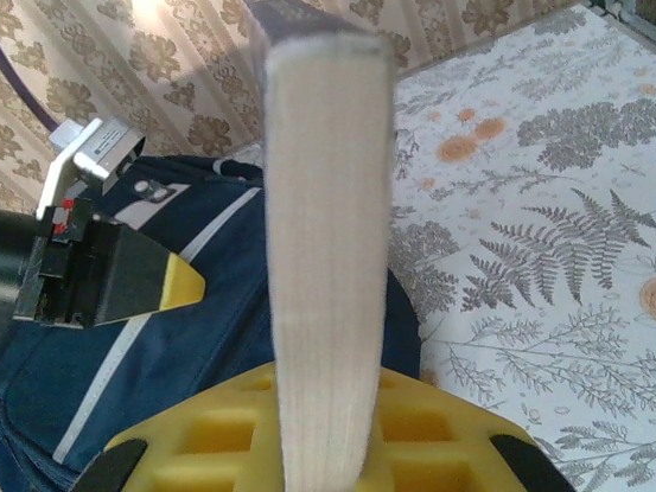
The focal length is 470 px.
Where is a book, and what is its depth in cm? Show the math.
Location: (324, 70)
Edge pixels: (267, 240), (388, 229)
Size in pixels = sqrt((388 - 267)^2 + (240 - 229)^2) = 121 px
Physical size: about 1.1 cm
Depth = focal length * physical size / size in pixels = 470 * 1.1 / 121 = 4.3 cm
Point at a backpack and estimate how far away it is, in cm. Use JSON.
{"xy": [42, 403], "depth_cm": 30.0}
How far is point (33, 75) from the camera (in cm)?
61.7
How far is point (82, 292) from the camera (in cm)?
25.8
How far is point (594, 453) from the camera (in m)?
0.27
